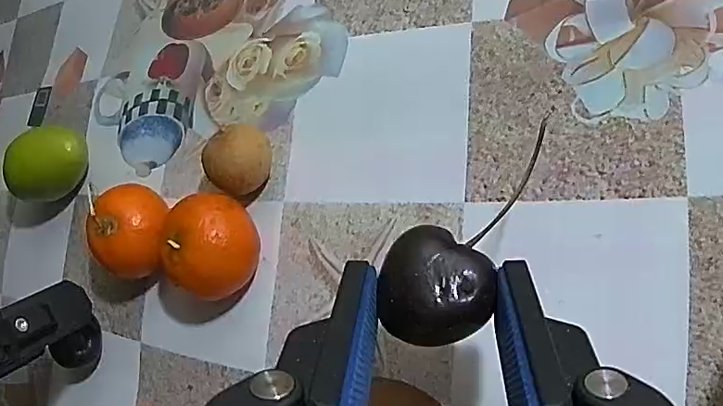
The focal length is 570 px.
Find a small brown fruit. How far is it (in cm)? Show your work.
Pixel: (238, 153)
Opposite edges: (211, 136), (265, 180)
Size in the image = √((265 − 211)² + (180 − 136)²) = 70 px
Actual size ≈ 2.5 cm
Distance = focal length × actual size / size in the image = 570 × 2.5 / 70 = 20.4 cm
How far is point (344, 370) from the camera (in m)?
0.079
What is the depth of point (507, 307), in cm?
10.3
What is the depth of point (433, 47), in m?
0.194
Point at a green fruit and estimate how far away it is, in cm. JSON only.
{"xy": [43, 158], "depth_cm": 21.9}
